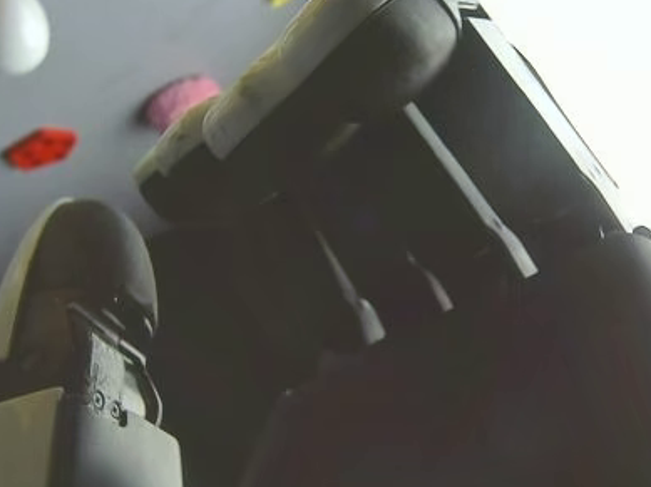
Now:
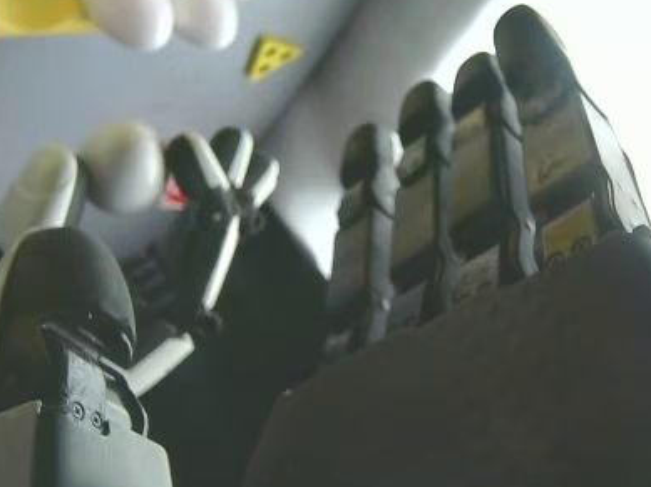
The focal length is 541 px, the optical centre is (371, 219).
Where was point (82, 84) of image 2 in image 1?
[87, 6]
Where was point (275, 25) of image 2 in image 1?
out of view
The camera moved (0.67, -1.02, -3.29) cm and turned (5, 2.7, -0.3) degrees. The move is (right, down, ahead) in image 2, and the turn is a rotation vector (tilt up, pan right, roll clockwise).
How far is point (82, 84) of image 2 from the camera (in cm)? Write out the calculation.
Match in image 1: (87, 6)
Lens distortion: small
With the camera's turn undone = (87, 6) rotated by (-5, -2.7, 0.3) degrees = (64, 53)
Parallax in y = 53 - 84 = -31 px
Pixels from centre = 53 - 219 = -166 px
Depth = (focal length * move down - pixels from centre * move ahead) / parallax = (541 * (-1.02) - (-166) * (-3.29)) / (-31) = (-551.82 - 546.14) / (-31) = -1097.96 / (-31) = 35.4 cm
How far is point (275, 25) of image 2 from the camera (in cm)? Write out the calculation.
Match in image 1: out of view, so can't triangulate
Estimated depth: about 42.8 cm
